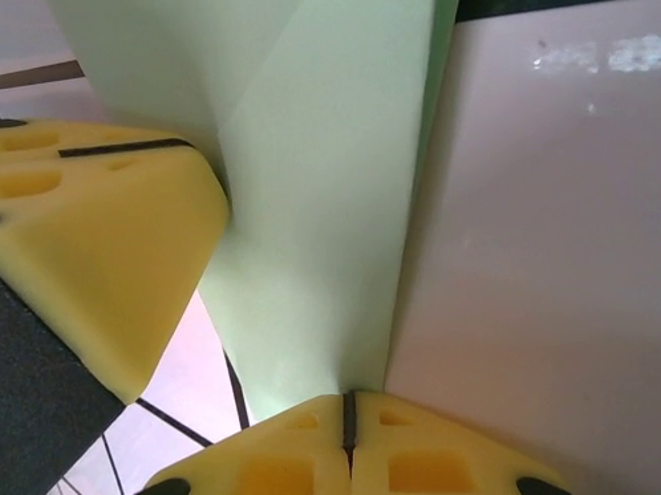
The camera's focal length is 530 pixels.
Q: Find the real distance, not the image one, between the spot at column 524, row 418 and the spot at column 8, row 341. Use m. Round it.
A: 0.07 meters.
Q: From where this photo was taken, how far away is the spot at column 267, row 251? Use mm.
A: 97 millimeters.
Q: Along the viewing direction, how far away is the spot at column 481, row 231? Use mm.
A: 67 millimeters.
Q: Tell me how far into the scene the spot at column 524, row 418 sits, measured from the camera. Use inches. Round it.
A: 3 inches.
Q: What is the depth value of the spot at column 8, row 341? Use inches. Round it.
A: 3 inches.
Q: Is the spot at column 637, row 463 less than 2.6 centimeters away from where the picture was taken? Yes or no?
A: No.
